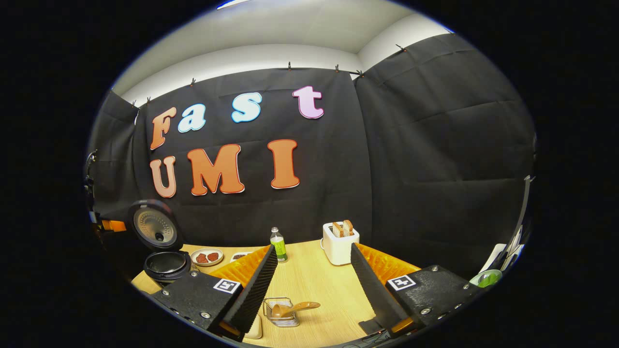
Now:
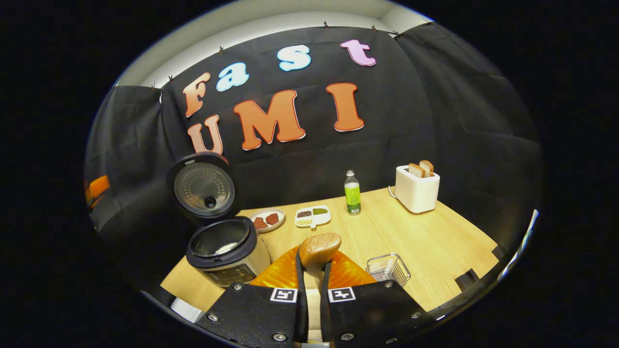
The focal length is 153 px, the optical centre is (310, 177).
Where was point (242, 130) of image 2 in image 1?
[192, 176]
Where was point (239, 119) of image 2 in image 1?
[191, 165]
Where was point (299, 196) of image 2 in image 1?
[237, 241]
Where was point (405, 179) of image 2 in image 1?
[327, 236]
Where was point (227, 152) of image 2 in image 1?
[179, 194]
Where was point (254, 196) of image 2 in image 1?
[200, 236]
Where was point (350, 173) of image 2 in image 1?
[274, 229]
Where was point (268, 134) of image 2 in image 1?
[213, 184]
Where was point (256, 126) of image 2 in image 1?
[204, 175]
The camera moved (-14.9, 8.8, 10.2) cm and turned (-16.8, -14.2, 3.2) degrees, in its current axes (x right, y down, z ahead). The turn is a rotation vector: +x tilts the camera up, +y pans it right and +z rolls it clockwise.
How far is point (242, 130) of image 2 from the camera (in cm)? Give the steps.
Same point in image 1: (192, 176)
Lens distortion: too large to triangulate
Estimated depth ≈ 79.0 cm
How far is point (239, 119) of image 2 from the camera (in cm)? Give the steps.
Same point in image 1: (191, 165)
Lens distortion: too large to triangulate
Estimated depth ≈ 76.7 cm
